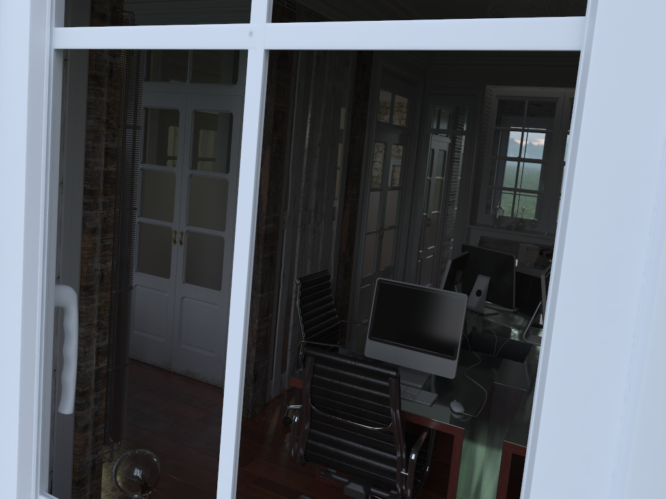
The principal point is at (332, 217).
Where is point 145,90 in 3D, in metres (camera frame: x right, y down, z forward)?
(-1.47, -0.99, 4.50)

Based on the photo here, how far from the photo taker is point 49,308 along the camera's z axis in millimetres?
674

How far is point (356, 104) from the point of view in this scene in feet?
15.7

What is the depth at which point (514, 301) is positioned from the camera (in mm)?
4270

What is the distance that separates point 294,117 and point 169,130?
43.2 inches

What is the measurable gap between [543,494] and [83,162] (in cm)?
254

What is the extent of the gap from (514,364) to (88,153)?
252 cm

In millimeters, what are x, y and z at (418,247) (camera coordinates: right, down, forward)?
(940, 336, 6332)

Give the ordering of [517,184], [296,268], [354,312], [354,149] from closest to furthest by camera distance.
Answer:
[296,268] < [354,149] < [354,312] < [517,184]

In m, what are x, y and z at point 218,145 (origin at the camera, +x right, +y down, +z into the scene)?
(-0.84, -0.53, 4.24)

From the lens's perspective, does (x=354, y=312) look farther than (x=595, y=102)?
Yes

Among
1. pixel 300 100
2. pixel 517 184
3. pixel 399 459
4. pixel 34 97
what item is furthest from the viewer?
pixel 517 184

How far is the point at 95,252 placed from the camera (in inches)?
105

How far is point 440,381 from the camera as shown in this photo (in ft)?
9.69

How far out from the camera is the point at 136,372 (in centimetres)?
450

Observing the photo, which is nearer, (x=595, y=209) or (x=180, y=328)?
(x=595, y=209)

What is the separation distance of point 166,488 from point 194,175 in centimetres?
220

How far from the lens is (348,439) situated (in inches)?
99.2

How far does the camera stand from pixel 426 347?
2.87 metres

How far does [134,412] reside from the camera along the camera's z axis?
3.86m

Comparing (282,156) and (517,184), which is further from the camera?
(517,184)

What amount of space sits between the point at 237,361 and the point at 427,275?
7.02 meters

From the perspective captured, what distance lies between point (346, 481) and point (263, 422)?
130cm
